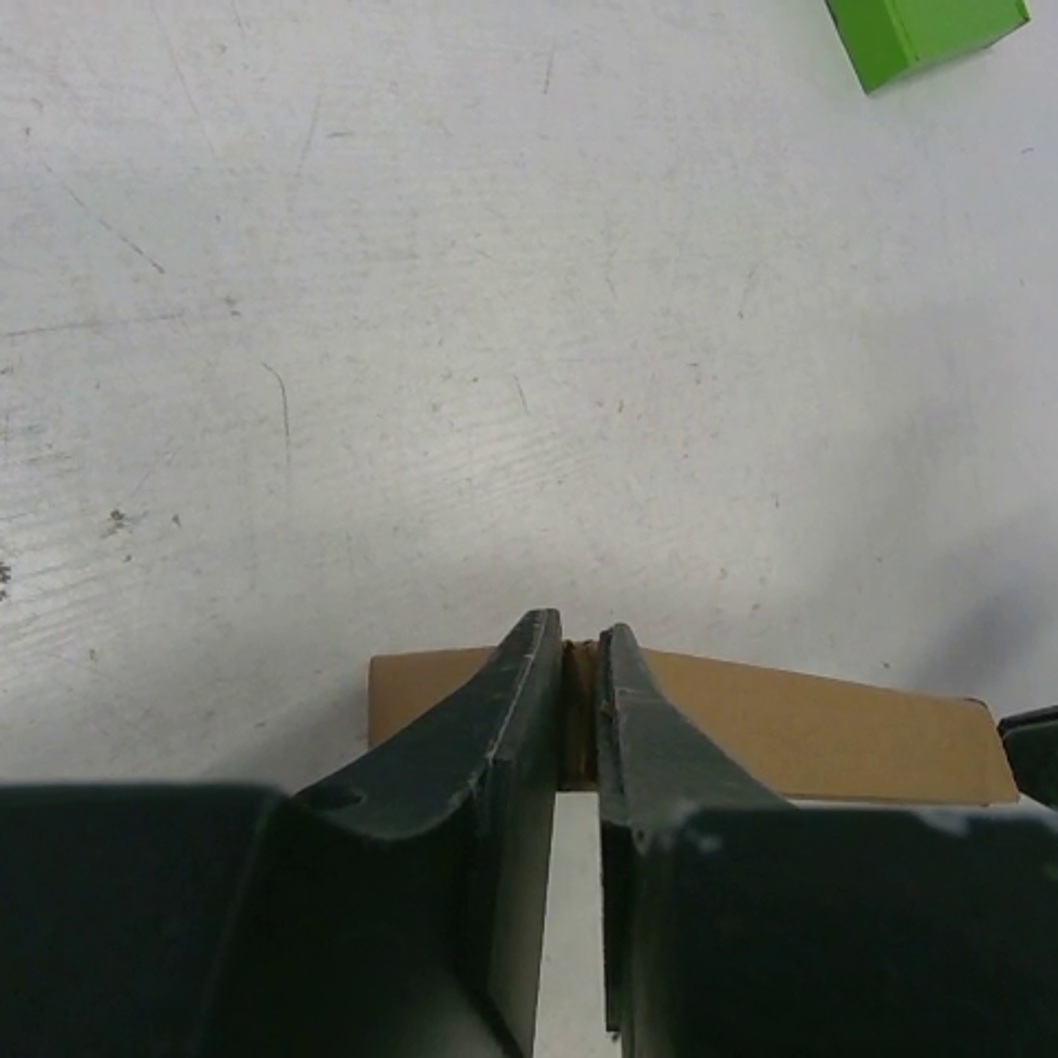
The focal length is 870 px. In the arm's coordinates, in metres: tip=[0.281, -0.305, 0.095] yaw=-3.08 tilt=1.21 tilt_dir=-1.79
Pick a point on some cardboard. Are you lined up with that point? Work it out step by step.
Cardboard: pixel (823, 739)
Where the gripper would land if lowered straight down: (408, 663)
Offset right in the picture: about 0.056 m
Offset up in the picture: about -0.016 m
Picture right, in the arm's axes = (cos(yaw), sin(yaw)) = (cos(-3.08), sin(-3.08)) = (-0.998, -0.062)
Picture up, in the arm's axes = (-sin(yaw), cos(yaw)) = (0.062, -0.998)
Move = offset right * picture right + offset up * picture up = 0.056 * (-0.998, -0.062) + (-0.016) * (0.062, -0.998) = (-0.057, 0.012) m
Target = tip + move = (0.281, -0.305) + (-0.057, 0.012) = (0.224, -0.293) m
Length of the move = sqrt((-0.057)^2 + 0.012^2) = 0.058 m
Lined up (within 0.02 m)? 0.058 >= 0.02, so no
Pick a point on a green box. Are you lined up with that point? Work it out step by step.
Green box: pixel (891, 38)
Where the gripper would land if lowered straight down: (408, 663)
Offset right in the picture: about 0.191 m
Offset up in the picture: about 0.273 m
Picture right, in the arm's axes = (cos(yaw), sin(yaw)) = (cos(-3.08), sin(-3.08)) = (-0.998, -0.062)
Picture up, in the arm's axes = (-sin(yaw), cos(yaw)) = (0.062, -0.998)
Move = offset right * picture right + offset up * picture up = 0.191 * (-0.998, -0.062) + 0.273 * (0.062, -0.998) = (-0.174, -0.284) m
Target = tip + move = (0.281, -0.305) + (-0.174, -0.284) = (0.107, -0.589) m
Length of the move = sqrt((-0.174)^2 + (-0.284)^2) = 0.333 m
Lined up (within 0.02 m)? 0.333 >= 0.02, so no
